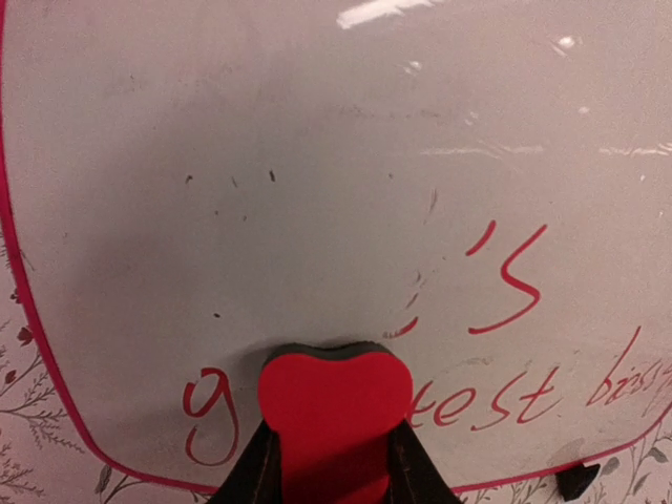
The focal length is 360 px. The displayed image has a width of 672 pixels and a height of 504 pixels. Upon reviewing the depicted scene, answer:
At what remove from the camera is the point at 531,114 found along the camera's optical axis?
79 millimetres

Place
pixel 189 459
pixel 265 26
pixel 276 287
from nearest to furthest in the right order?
pixel 265 26, pixel 276 287, pixel 189 459

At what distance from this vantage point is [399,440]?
7.5 cm

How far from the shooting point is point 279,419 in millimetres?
79

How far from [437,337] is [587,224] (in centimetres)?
6.0

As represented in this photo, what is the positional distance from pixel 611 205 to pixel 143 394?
0.573ft

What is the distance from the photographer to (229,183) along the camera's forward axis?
84 mm

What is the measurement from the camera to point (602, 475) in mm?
167

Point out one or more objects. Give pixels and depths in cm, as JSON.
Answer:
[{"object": "red eraser", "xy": [334, 403], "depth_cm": 8.0}]

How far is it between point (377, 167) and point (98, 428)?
6.23 inches

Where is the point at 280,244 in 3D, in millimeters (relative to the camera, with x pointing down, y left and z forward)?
(-1, 13, 91)

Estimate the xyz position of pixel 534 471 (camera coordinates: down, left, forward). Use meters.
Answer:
(0.127, -0.115, 0.153)

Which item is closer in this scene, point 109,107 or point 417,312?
point 109,107

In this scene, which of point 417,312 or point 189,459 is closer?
point 417,312

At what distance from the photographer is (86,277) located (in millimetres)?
92

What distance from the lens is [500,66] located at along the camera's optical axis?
0.074m

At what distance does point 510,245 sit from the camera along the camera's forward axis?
0.094 metres

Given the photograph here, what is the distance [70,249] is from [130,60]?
58 millimetres
